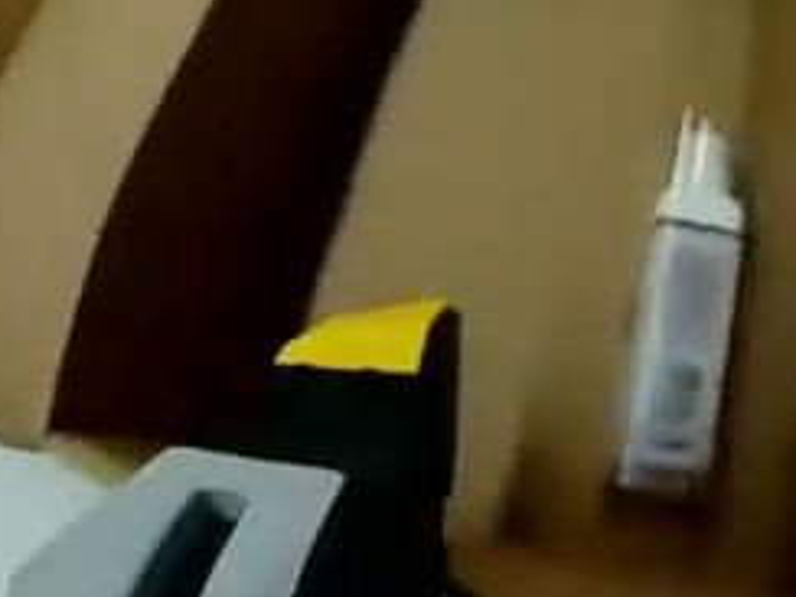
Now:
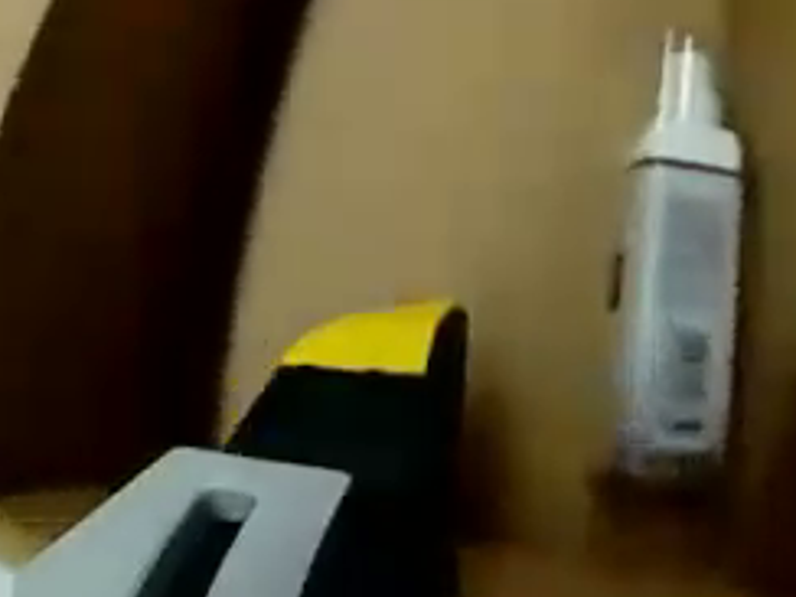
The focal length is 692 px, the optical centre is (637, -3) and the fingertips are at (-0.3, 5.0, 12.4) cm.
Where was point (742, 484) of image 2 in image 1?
[734, 493]
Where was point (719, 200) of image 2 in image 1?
[721, 256]
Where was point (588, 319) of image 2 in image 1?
[605, 349]
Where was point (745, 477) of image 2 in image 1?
[737, 487]
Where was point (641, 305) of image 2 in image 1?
[646, 341]
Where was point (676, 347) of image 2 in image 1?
[674, 377]
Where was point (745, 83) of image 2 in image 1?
[753, 157]
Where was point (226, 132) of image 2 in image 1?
[308, 186]
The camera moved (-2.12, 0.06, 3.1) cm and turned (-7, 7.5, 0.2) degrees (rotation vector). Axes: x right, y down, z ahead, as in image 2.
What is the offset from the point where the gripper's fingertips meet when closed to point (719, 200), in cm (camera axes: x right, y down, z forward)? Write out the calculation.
In image 1: (721, 256)
Lens distortion: small
With the camera's turn undone = (721, 256) rotated by (7, -7.5, -0.2) degrees = (629, 162)
Shift in x = 629 - 719 = -90 px
Pixels from centre = 629 - 637 = -8 px
Depth = (focal length × move right - pixels from centre × move ahead) / shift = (692 × (-2.12) - (-8) × 3.1) / (-90) = (-1467.04 - (-24.8)) / (-90) = -1442.24 / (-90) = 16.0 cm
Right of the camera ≈ 2.0 cm
Down from the camera ≈ 4.9 cm
Offset = (right, down, depth) - fingertips = (2.0, 4.9, 16.0) - (-0.3, 5.0, 12.4) = (2.3, -0.1, 3.6) cm
Between the fingers? no
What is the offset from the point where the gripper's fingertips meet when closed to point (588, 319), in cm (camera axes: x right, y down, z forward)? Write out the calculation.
In image 1: (605, 349)
Lens distortion: noticeable, but triangulation still works here
With the camera's turn undone = (605, 349) rotated by (7, -7.5, -0.2) degrees = (518, 253)
Shift in x = 518 - 588 = -70 px
Pixels from centre = 518 - 637 = -119 px
Depth = (focal length × move right - pixels from centre × move ahead) / shift = (692 × (-2.12) - (-119) × 3.1) / (-70) = (-1467.04 - (-368.9)) / (-70) = -1098.14 / (-70) = 15.7 cm
Right of the camera ≈ -1.2 cm
Down from the camera ≈ 7.9 cm
Offset = (right, down, depth) - fingertips = (-1.2, 7.9, 15.7) - (-0.3, 5.0, 12.4) = (-0.9, 2.9, 3.3) cm
Between the fingers? no
